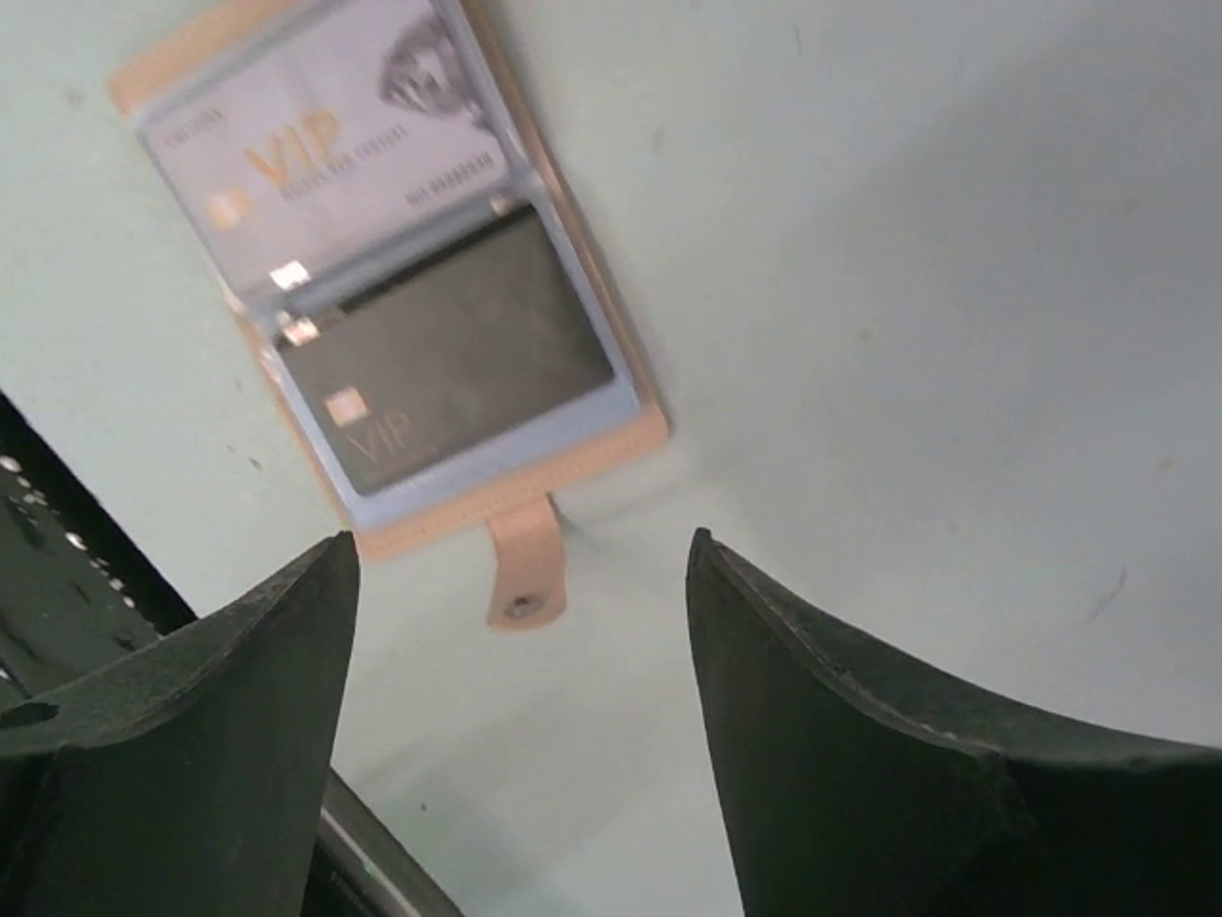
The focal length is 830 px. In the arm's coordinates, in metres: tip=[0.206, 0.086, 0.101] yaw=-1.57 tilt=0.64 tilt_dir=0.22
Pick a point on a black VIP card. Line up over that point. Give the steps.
Black VIP card: pixel (463, 348)
Spot straight below the gripper: (569, 439)
Error right in the image ≈ -0.031 m
Error up in the image ≈ 0.025 m
Image right, in the arm's axes = (cos(yaw), sin(yaw)) = (cos(-1.57), sin(-1.57)) = (0.001, -1.000)
Image up, in the arm's axes = (-sin(yaw), cos(yaw)) = (1.000, 0.001)
Move = error right × image right + error up × image up = -0.031 × (0.001, -1.000) + 0.025 × (1.000, 0.001) = (0.025, 0.031) m
Goal = tip + move = (0.206, 0.086) + (0.025, 0.031) = (0.231, 0.117) m
Distance to move = √(0.025² + 0.031²) = 0.040 m
Already lined up (within 0.02 m)? 0.040 ≥ 0.02, so no
